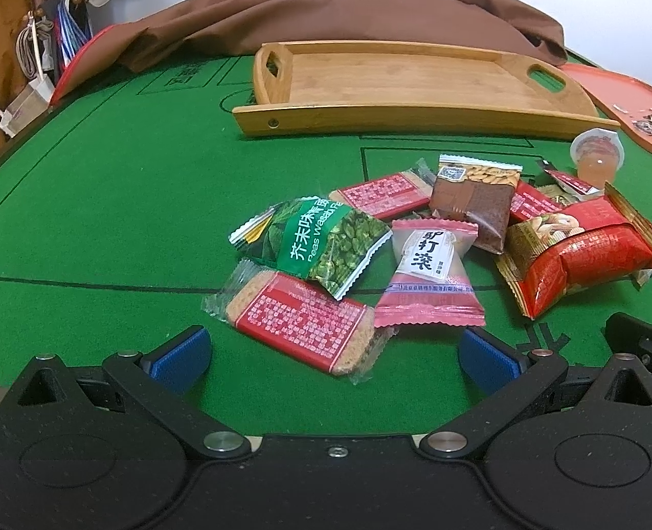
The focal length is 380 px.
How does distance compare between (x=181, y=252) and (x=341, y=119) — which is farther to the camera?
(x=341, y=119)

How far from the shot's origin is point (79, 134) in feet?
1.096

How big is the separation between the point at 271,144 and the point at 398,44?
29.8 cm

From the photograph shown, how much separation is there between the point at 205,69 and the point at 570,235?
1.610 feet

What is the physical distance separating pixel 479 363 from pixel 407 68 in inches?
15.57

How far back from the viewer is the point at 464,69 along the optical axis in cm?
42.2

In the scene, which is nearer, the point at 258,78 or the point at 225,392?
the point at 225,392

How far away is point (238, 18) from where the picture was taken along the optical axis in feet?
1.508

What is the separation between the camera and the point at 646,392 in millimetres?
63

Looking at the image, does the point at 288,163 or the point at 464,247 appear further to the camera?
the point at 288,163

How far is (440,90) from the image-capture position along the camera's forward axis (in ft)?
1.162

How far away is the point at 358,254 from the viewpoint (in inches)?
6.99

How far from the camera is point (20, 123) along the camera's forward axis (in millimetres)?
567

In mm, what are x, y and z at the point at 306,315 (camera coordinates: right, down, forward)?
(-8, 22, 162)

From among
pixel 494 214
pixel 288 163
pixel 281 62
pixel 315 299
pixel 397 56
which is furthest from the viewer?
pixel 397 56

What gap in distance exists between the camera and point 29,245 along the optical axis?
207 mm

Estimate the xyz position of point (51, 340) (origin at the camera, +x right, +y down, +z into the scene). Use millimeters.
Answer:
(-140, 41, 156)

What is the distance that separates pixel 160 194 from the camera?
244 millimetres

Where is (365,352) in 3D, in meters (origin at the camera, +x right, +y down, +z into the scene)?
(0.016, 0.035, 0.150)

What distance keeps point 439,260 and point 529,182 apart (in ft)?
0.494

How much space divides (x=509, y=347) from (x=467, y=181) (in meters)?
0.130

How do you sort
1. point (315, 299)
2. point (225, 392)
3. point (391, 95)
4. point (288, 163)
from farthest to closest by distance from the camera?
1. point (391, 95)
2. point (288, 163)
3. point (315, 299)
4. point (225, 392)

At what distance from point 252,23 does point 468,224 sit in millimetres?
472
